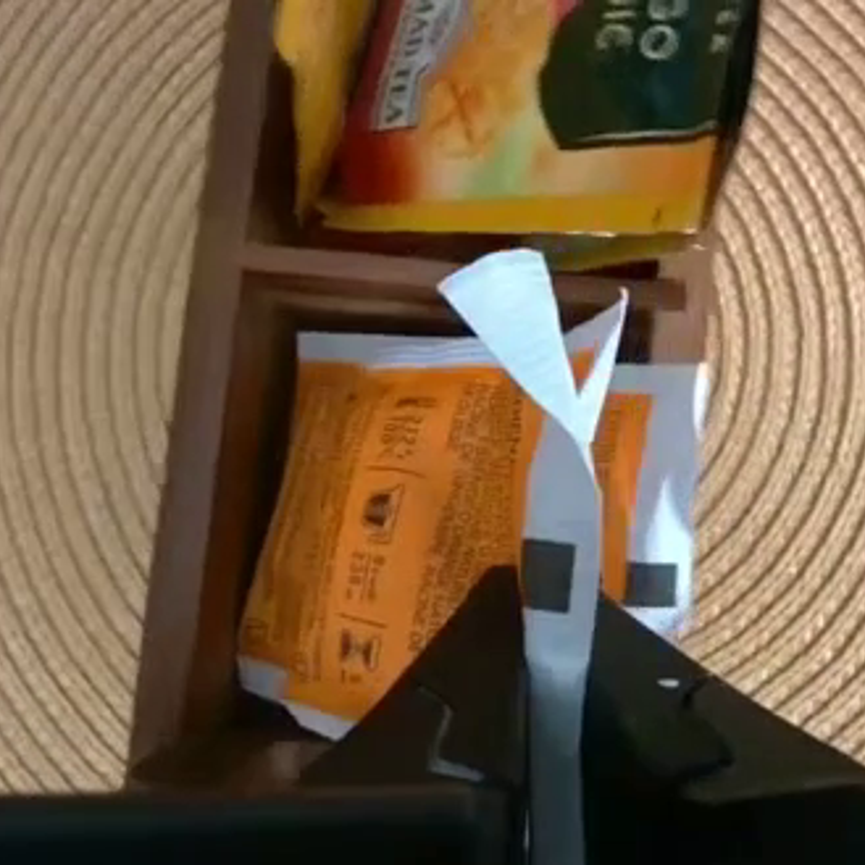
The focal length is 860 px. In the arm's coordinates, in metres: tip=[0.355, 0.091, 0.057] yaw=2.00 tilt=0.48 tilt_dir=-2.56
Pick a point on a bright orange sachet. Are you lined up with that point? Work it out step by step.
Bright orange sachet: pixel (414, 527)
Where the gripper would land: (542, 604)
Offset right in the picture ≈ -0.020 m
Offset up in the picture ≈ 0.012 m
Picture right, in the arm's axes = (cos(yaw), sin(yaw)) = (cos(2.00), sin(2.00)) = (-0.416, 0.909)
Picture up, in the arm's axes = (-sin(yaw), cos(yaw)) = (-0.909, -0.416)
Move = offset right × picture right + offset up × picture up = -0.020 × (-0.416, 0.909) + 0.012 × (-0.909, -0.416) = (-0.003, -0.023) m
Goal = tip + move = (0.355, 0.091) + (-0.003, -0.023) = (0.352, 0.068) m
Distance to move = √((-0.003)² + (-0.023)²) = 0.023 m
Lined up (within 0.02 m)? 0.023 ≥ 0.02, so no
